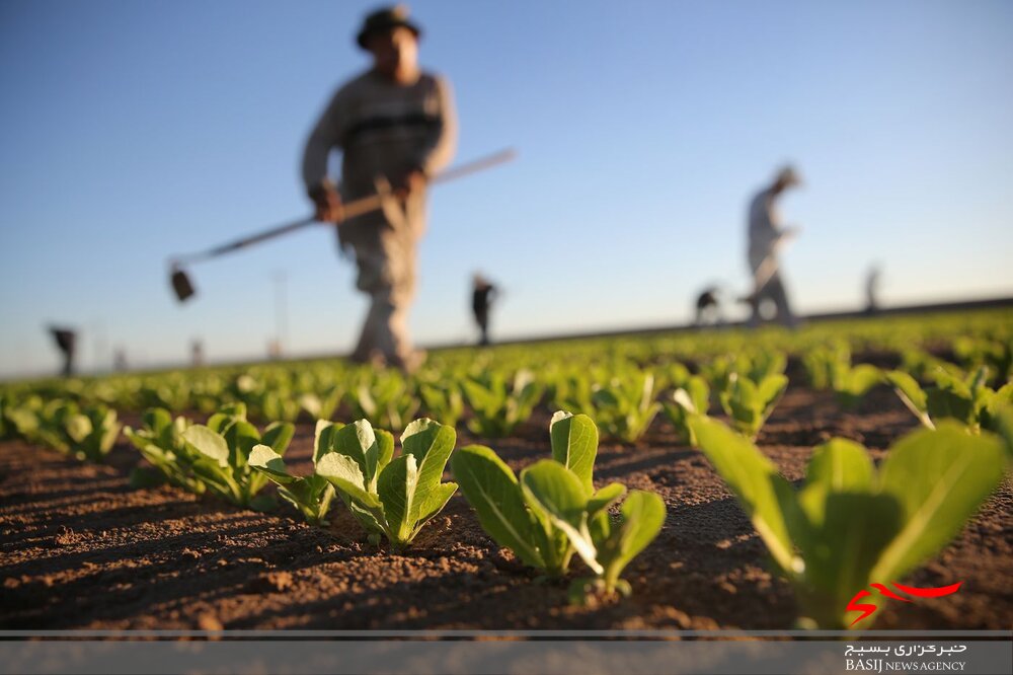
range to the camouflage trousers seen at column 386, row 288 (m): 3.12
